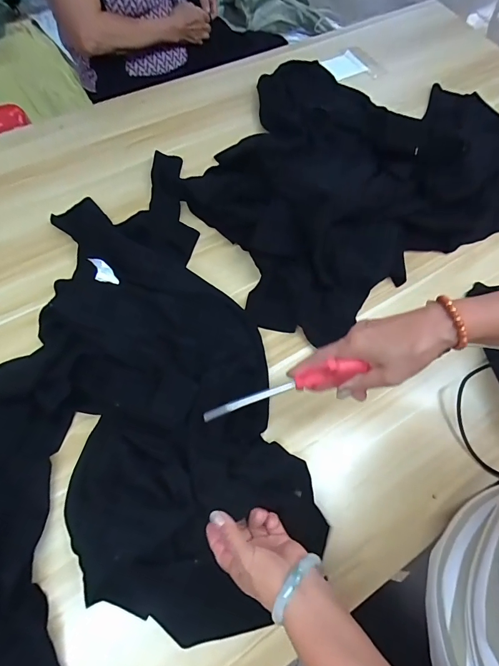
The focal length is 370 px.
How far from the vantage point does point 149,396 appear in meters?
0.506

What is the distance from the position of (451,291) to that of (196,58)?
96.0cm

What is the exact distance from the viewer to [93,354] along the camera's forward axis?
1.659ft

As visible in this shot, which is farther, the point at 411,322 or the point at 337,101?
the point at 337,101

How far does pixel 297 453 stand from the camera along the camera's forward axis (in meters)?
0.521

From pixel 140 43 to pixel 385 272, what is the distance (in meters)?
0.821

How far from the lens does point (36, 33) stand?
2138 millimetres

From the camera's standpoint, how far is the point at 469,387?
0.578m

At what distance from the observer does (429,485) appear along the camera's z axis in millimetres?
517

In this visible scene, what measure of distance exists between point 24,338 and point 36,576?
322 mm

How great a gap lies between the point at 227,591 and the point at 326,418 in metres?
0.249

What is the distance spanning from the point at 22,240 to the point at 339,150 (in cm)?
60.0

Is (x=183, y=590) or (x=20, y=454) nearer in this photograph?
(x=183, y=590)

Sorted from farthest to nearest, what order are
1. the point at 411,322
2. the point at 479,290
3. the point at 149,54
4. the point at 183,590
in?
the point at 149,54, the point at 479,290, the point at 183,590, the point at 411,322

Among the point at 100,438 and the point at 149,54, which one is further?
the point at 149,54

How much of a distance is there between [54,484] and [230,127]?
731 millimetres

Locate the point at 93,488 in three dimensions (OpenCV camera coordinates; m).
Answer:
(-0.198, 0.197, 0.482)

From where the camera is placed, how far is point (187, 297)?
22.68 inches

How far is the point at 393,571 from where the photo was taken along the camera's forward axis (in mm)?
473

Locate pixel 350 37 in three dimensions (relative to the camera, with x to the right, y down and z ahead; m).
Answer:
(0.259, -0.760, 0.945)

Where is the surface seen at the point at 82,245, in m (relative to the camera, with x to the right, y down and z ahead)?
(-0.279, -0.146, 0.629)

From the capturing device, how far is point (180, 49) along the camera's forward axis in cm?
101.8

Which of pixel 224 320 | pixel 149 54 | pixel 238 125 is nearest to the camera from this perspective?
pixel 224 320
